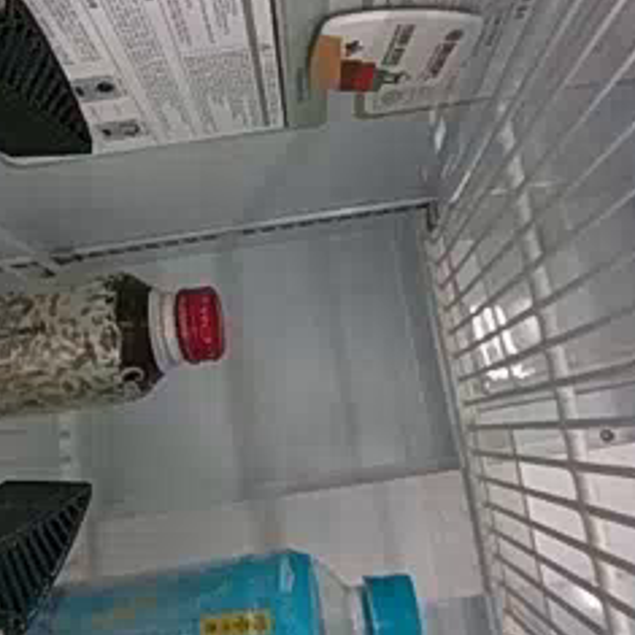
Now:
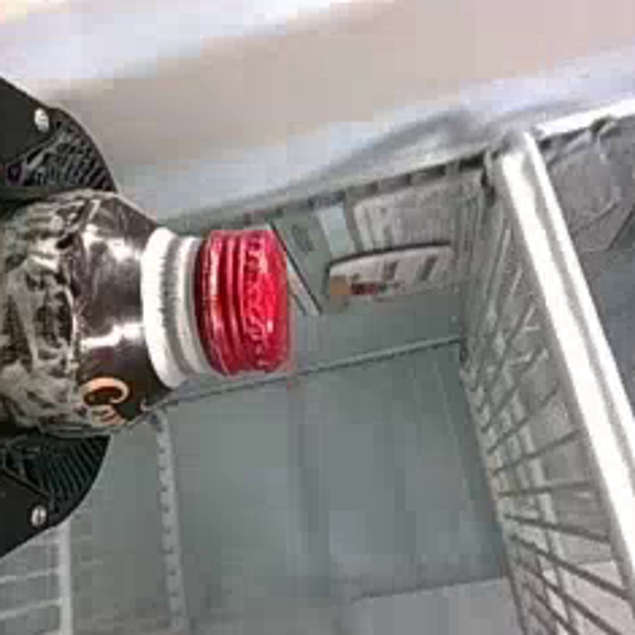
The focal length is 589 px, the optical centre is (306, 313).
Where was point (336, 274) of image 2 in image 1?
[329, 35]
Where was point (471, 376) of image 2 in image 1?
[438, 249]
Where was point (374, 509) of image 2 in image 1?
[312, 396]
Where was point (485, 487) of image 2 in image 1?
[437, 380]
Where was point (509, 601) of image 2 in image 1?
[458, 496]
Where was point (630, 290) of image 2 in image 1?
[622, 160]
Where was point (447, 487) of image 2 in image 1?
[396, 375]
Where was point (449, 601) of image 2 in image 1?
[393, 496]
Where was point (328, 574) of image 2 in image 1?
[254, 467]
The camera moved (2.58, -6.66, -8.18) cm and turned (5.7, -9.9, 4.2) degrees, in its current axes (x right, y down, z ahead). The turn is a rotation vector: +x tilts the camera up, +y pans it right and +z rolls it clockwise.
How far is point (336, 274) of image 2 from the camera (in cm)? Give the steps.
Match in image 1: (329, 35)
Lens distortion: small
Corrected for the turn = (329, 35) rotated by (-5.7, 9.9, -4.2) degrees = (411, 95)
Shift in y = 95 - 274 = -179 px
Pixels from centre = 95 - 313 = -218 px
Depth = (focal length · move down - pixels from centre · move ahead) / shift = (589 · (-6.66) - (-218) · (-8.18)) / (-179) = (-3922.74 - 1783.24) / (-179) = -5705.98 / (-179) = 31.9 cm
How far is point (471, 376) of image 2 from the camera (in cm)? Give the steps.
Match in image 1: (438, 249)
Lens distortion: small
Corrected for the turn = (438, 249) rotated by (-5.7, 9.9, -4.2) degrees = (546, 292)
Shift in y = 292 - 376 = -84 px
Pixels from centre = 292 - 313 = -21 px
Depth = (focal length · move down - pixels from centre · move ahead) / shift = (589 · (-6.66) - (-21) · (-8.18)) / (-84) = (-3922.74 - 171.78) / (-84) = -4094.52 / (-84) = 48.7 cm
